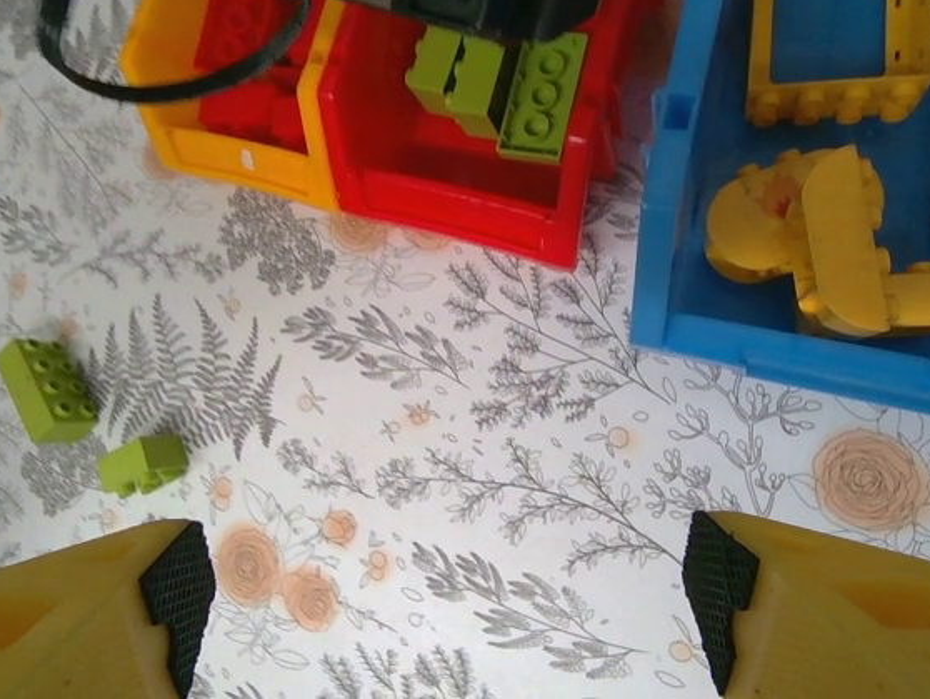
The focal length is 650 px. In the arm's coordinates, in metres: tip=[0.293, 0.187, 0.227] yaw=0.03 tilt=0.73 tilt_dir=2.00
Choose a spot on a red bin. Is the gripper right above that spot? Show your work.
Red bin: pixel (452, 199)
Where the gripper would land: (602, 476)
Error right in the picture ≈ -0.051 m
Error up in the picture ≈ 0.121 m
Picture right, in the arm's axes = (cos(yaw), sin(yaw)) = (cos(0.03), sin(0.03)) = (1.000, 0.030)
Picture up, in the arm's axes = (-sin(yaw), cos(yaw)) = (-0.030, 1.000)
Move = error right · picture right + error up · picture up = -0.051 · (1.000, 0.030) + 0.121 · (-0.030, 1.000) = (-0.055, 0.119) m
New position = tip + move = (0.293, 0.187) + (-0.055, 0.119) = (0.238, 0.306) m
Distance to move = √((-0.055)² + 0.119²) = 0.131 m
Lined up (within 0.02 m)? 0.131 ≥ 0.02, so no
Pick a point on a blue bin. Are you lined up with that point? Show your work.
Blue bin: pixel (670, 216)
Where the gripper would land: (602, 476)
Error right in the picture ≈ 0.037 m
Error up in the picture ≈ 0.079 m
Picture right, in the arm's axes = (cos(yaw), sin(yaw)) = (cos(0.03), sin(0.03)) = (1.000, 0.030)
Picture up, in the arm's axes = (-sin(yaw), cos(yaw)) = (-0.030, 1.000)
Move = error right · picture right + error up · picture up = 0.037 · (1.000, 0.030) + 0.079 · (-0.030, 1.000) = (0.035, 0.080) m
New position = tip + move = (0.293, 0.187) + (0.035, 0.080) = (0.328, 0.267) m
Distance to move = √(0.035² + 0.080²) = 0.087 m
Lined up (within 0.02 m)? 0.087 ≥ 0.02, so no
